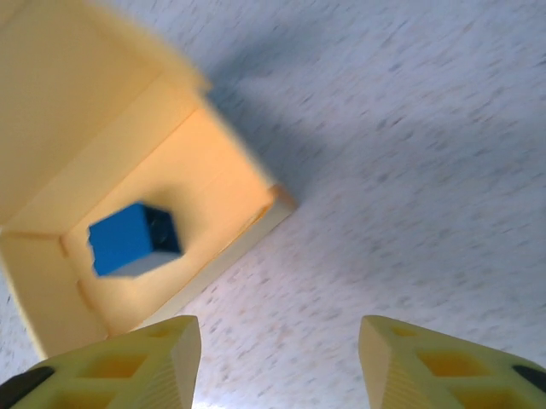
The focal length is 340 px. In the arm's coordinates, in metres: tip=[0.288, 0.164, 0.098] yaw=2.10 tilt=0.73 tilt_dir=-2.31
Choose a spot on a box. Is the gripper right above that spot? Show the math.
Box: at (111, 127)
Spot straight below the gripper: (323, 308)
Error right in the picture: about -0.115 m
Error up in the picture: about 0.104 m
Picture right, in the arm's axes = (cos(yaw), sin(yaw)) = (cos(2.10), sin(2.10)) = (-0.505, 0.863)
Picture up, in the arm's axes = (-sin(yaw), cos(yaw)) = (-0.863, -0.505)
Move = error right * picture right + error up * picture up = -0.115 * (-0.505, 0.863) + 0.104 * (-0.863, -0.505) = (-0.032, -0.152) m
Goal = tip + move = (0.288, 0.164) + (-0.032, -0.152) = (0.256, 0.012) m
Length of the move = sqrt((-0.032)^2 + (-0.152)^2) = 0.155 m
Lined up (within 0.02 m)? 0.155 >= 0.02, so no
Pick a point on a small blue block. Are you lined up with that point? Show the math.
Small blue block: at (135, 240)
Spot straight below the gripper: (323, 308)
Error right in the picture: about -0.097 m
Error up in the picture: about 0.037 m
Picture right, in the arm's axes = (cos(yaw), sin(yaw)) = (cos(2.10), sin(2.10)) = (-0.505, 0.863)
Picture up, in the arm's axes = (-sin(yaw), cos(yaw)) = (-0.863, -0.505)
Move = error right * picture right + error up * picture up = -0.097 * (-0.505, 0.863) + 0.037 * (-0.863, -0.505) = (0.017, -0.102) m
Goal = tip + move = (0.288, 0.164) + (0.017, -0.102) = (0.305, 0.062) m
Length of the move = sqrt(0.017^2 + (-0.102)^2) = 0.103 m
Lined up (within 0.02 m)? 0.103 >= 0.02, so no
